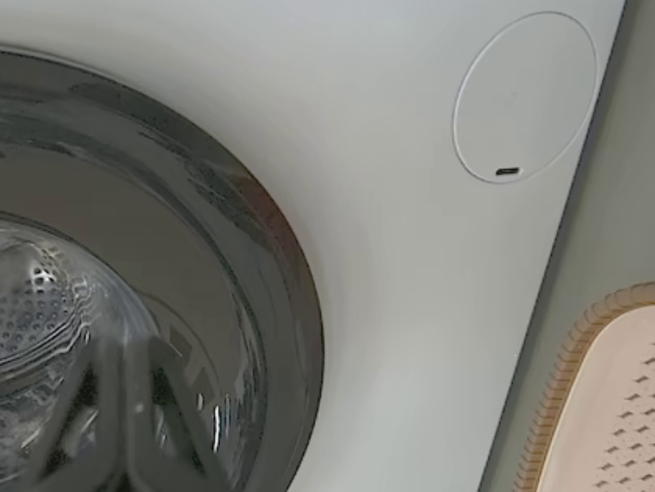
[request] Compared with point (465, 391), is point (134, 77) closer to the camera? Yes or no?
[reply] yes
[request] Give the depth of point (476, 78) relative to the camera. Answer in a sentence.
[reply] Point (476, 78) sits about 49.9 cm away.
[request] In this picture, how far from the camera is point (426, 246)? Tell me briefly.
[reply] Somewhere near 53.8 cm.
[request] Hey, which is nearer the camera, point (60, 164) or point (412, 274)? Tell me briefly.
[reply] Point (60, 164), I think.
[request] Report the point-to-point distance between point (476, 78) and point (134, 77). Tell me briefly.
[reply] Roughly 20.8 cm.
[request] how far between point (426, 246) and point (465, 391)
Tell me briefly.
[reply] Straight line: 13.9 cm.
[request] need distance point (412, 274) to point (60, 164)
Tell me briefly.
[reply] Best guess: 25.9 cm.
